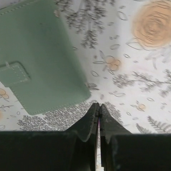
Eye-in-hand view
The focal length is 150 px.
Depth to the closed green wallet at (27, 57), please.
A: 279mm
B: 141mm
B
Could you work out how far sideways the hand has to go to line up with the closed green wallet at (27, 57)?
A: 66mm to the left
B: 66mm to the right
A
